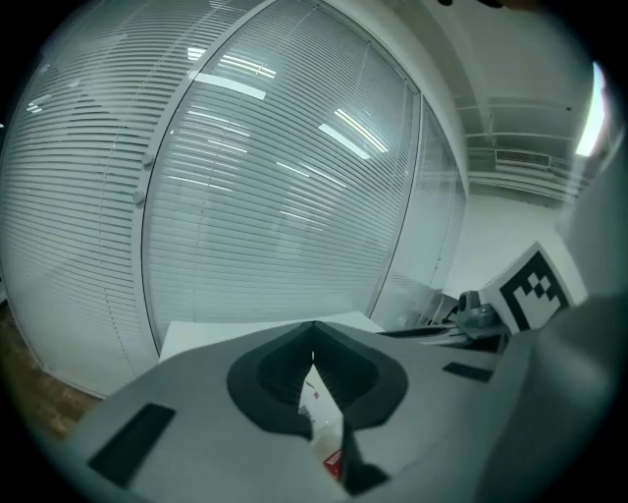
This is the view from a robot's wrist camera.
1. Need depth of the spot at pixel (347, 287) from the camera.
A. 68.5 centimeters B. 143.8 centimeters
A
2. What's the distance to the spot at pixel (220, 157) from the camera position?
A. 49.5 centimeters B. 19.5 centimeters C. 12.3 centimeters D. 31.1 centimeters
D
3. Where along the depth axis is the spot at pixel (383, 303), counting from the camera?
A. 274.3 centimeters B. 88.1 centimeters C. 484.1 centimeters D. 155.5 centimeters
B
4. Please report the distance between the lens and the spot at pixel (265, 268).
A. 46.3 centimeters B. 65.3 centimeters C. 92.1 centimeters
A
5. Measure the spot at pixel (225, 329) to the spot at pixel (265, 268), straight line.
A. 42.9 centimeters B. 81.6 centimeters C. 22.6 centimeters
C
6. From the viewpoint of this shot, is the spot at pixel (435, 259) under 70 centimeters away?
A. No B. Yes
A
